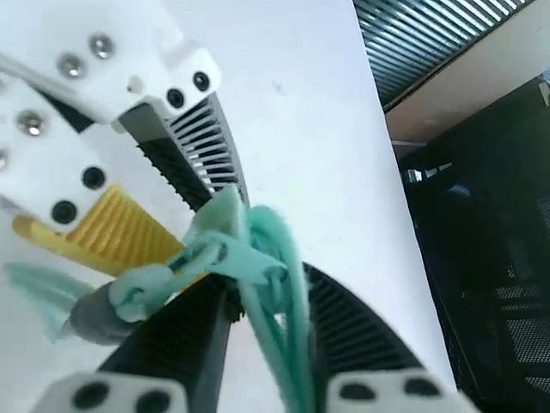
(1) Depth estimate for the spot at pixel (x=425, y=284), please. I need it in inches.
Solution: 20.0 inches
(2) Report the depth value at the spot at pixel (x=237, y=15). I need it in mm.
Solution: 423 millimetres
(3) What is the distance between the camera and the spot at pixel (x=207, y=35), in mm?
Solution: 390 millimetres
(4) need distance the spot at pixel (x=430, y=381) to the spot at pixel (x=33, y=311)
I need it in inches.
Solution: 10.1 inches
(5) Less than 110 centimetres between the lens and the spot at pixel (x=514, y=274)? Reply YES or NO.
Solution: YES
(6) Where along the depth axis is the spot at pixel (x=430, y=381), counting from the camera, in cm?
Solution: 7.9 centimetres
